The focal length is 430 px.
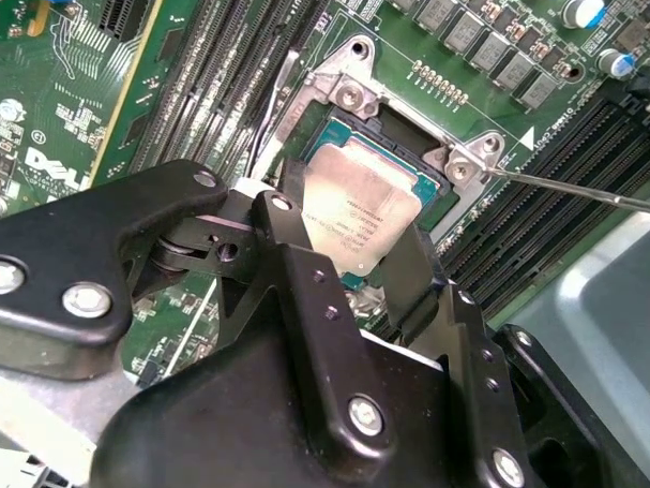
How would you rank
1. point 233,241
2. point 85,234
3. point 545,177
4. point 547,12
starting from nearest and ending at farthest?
point 85,234, point 233,241, point 547,12, point 545,177

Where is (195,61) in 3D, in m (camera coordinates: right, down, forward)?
(-0.041, -0.058, 0.134)

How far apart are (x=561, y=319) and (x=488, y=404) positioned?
10.9 centimetres

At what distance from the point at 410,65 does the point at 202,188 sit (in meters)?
0.079

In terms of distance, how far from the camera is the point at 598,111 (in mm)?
138

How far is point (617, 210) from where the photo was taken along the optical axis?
0.523 feet

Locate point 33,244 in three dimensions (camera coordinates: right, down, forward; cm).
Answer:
(-4.4, 0.0, 6.3)

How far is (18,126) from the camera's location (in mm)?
151

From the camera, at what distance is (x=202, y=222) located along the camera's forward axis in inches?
3.90

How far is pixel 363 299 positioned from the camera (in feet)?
0.598

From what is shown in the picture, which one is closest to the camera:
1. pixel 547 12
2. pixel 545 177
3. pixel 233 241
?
pixel 233 241

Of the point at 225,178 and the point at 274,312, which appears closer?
the point at 274,312

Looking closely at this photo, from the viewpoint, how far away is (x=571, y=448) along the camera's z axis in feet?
0.301

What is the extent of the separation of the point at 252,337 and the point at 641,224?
0.158 m

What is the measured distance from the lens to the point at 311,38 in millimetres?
132

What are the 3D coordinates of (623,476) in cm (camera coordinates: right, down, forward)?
(5.9, 4.6, 8.4)

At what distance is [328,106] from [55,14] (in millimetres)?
91

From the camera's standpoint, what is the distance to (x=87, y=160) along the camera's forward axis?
0.516 feet

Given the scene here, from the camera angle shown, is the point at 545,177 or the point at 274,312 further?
the point at 545,177

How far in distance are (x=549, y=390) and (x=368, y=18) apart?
0.376ft

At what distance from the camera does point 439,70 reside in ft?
0.447

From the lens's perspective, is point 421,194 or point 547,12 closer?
point 547,12

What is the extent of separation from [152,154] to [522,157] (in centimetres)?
13.2
